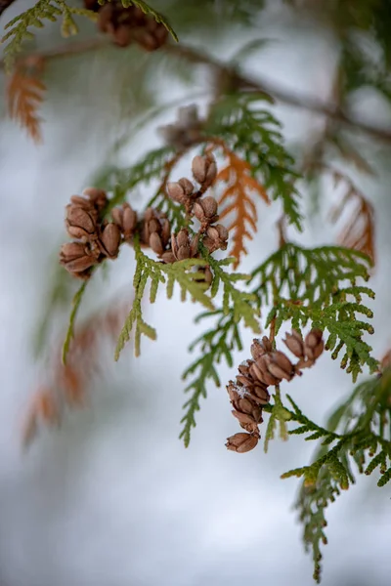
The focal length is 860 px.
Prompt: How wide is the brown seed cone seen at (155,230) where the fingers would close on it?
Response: Maybe 0.7 centimetres.

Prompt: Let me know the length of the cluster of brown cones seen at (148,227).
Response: close to 4.1 centimetres

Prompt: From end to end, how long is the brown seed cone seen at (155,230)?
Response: My estimate is 1.2 centimetres.

